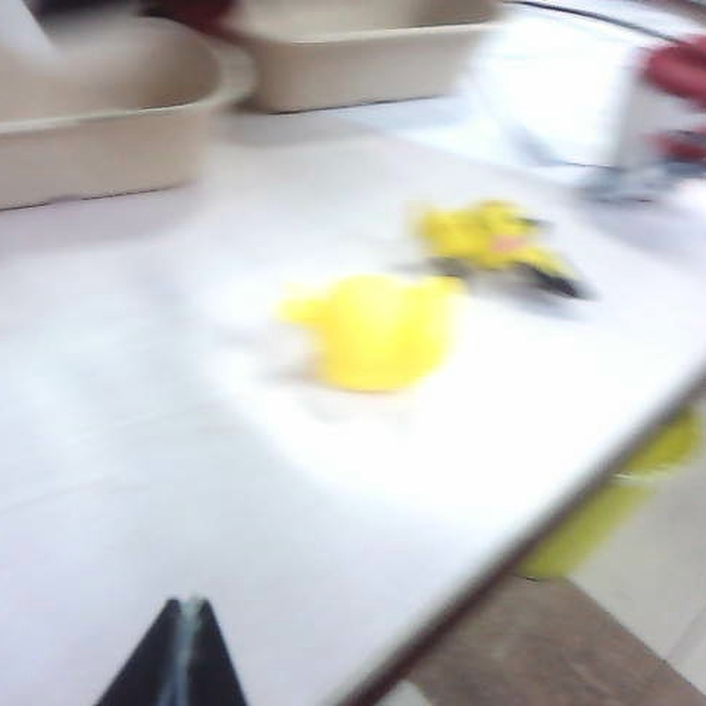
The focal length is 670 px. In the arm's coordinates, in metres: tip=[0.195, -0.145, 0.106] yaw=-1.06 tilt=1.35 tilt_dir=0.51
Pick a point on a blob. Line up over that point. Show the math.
Blob: at (377, 331)
Where the gripper would land: below the picture
Error right in the picture ≈ 0.050 m
Error up in the picture ≈ 0.129 m
Picture right, in the arm's axes = (cos(yaw), sin(yaw)) = (cos(-1.06), sin(-1.06)) = (0.489, -0.872)
Picture up, in the arm's axes = (-sin(yaw), cos(yaw)) = (0.872, 0.489)
Move = error right × picture right + error up × picture up = 0.050 × (0.489, -0.872) + 0.129 × (0.872, 0.489) = (0.137, 0.019) m
Goal = tip + move = (0.195, -0.145) + (0.137, 0.019) = (0.332, -0.126) m
Distance to move = √(0.137² + 0.019²) = 0.138 m
Lined up to begin with (within 0.02 m)? 0.138 ≥ 0.02, so no
